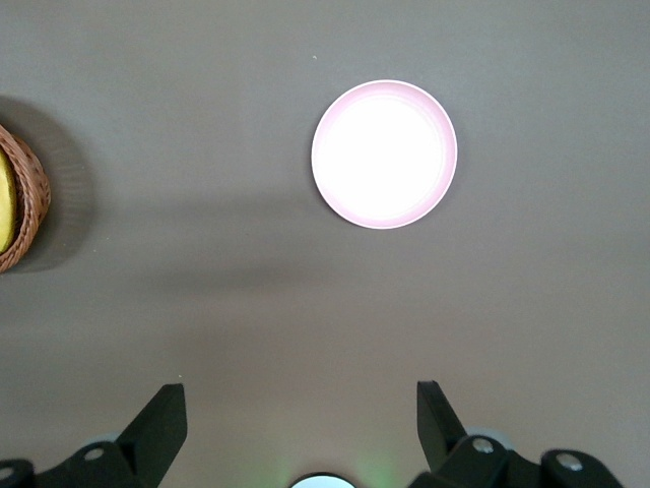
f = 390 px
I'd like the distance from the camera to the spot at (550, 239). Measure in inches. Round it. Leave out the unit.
23
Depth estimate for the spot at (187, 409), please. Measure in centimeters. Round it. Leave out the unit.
65
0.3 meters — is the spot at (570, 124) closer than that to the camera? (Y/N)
N
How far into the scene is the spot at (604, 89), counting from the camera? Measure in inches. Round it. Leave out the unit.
21
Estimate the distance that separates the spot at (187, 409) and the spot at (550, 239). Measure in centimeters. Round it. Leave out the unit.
64
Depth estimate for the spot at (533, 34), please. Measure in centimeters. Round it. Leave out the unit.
52
